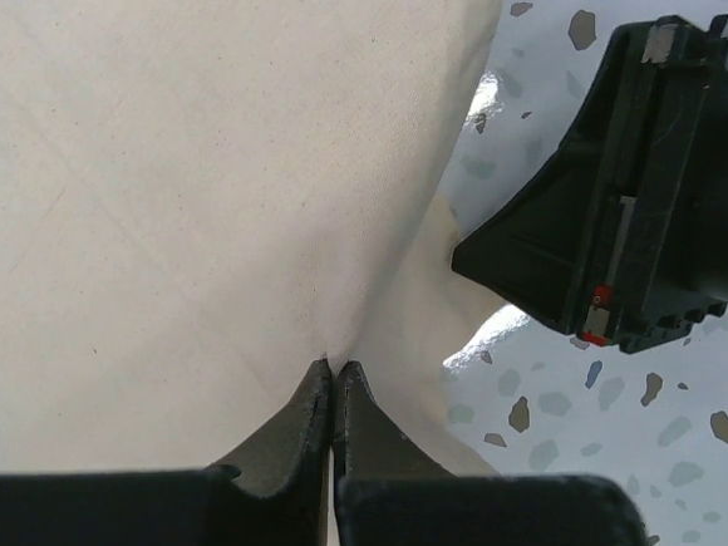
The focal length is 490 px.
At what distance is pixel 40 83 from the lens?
7.57 inches

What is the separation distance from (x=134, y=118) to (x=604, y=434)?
28.2cm

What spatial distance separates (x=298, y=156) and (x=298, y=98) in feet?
0.07

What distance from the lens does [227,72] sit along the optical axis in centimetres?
18.7

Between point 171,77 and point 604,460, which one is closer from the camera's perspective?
point 171,77

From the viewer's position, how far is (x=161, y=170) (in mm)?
195

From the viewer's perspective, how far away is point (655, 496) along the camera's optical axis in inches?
10.77

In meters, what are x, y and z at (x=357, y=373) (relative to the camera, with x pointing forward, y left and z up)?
(0.127, 0.002, -0.026)

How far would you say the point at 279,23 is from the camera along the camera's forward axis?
7.17 inches

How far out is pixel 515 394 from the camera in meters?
0.27

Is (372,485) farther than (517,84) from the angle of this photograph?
No

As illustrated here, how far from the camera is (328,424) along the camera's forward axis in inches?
3.93

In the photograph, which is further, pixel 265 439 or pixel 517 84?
pixel 517 84

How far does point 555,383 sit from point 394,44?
0.19 meters

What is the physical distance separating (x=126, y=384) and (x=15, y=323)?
5.4cm

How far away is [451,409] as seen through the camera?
0.887ft

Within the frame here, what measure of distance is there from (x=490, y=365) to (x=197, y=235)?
0.17 m

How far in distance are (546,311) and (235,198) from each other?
128mm

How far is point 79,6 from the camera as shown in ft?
0.61

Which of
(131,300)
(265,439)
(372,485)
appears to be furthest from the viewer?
(131,300)

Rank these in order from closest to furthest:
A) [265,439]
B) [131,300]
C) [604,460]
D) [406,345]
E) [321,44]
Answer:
[265,439]
[321,44]
[131,300]
[406,345]
[604,460]

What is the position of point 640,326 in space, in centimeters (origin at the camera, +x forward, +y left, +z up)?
(14.9, -8.5, -1.7)

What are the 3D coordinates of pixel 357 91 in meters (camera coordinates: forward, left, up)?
(0.186, 0.003, 0.068)
